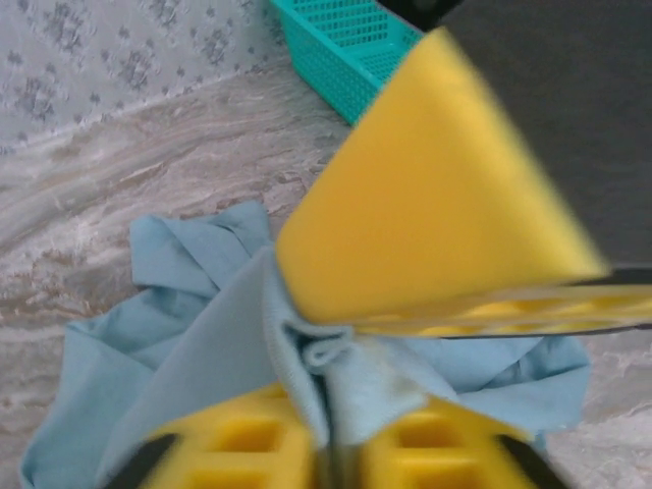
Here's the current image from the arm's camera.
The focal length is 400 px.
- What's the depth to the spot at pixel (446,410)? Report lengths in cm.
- 7.1 centimeters
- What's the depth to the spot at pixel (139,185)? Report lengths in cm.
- 42.0 centimeters
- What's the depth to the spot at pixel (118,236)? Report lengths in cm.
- 37.6 centimeters
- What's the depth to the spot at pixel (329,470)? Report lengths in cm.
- 6.5 centimeters
